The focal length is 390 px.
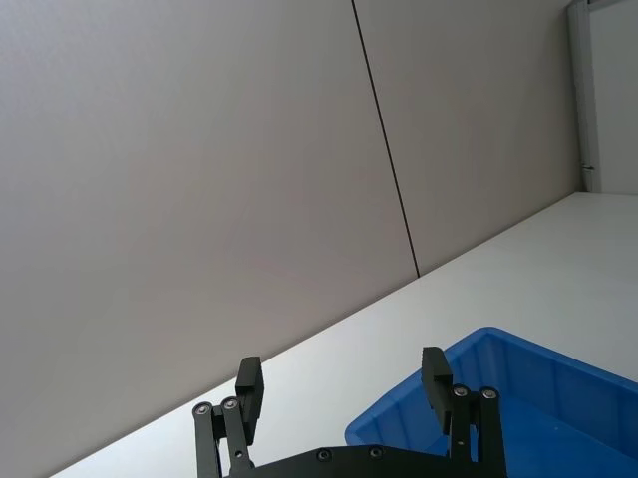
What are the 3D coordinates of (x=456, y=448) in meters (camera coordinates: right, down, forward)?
(0.048, 0.076, 0.137)

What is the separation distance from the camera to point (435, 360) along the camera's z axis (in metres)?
0.17

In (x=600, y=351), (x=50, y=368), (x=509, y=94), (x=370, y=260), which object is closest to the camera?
(x=600, y=351)

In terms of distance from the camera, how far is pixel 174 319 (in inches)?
19.17

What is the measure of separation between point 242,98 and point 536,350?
417 mm

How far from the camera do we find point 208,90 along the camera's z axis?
1.537 ft

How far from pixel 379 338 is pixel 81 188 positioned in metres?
0.40

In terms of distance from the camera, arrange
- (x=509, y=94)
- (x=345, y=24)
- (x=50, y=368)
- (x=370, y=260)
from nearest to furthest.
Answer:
(x=50, y=368) < (x=345, y=24) < (x=370, y=260) < (x=509, y=94)

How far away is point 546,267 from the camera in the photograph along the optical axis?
57.5cm

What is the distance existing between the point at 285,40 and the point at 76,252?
35.7 cm

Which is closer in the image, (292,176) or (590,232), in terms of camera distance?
(292,176)

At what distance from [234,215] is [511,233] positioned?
50.2 cm

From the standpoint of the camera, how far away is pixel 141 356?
18.67 inches

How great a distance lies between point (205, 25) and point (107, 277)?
314 millimetres

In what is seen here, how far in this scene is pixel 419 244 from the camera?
2.135 ft

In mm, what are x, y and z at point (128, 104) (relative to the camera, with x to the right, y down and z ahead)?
(-214, -144, 433)

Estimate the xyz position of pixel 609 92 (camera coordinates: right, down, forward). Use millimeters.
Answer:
(492, -240, 663)

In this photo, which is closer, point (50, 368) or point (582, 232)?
point (50, 368)

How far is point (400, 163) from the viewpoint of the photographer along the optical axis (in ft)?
1.99

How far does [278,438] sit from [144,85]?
1.351 ft

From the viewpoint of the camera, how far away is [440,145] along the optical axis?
2.083ft

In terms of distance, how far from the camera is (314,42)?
51.8 cm

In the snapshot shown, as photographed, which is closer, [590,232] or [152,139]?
[152,139]
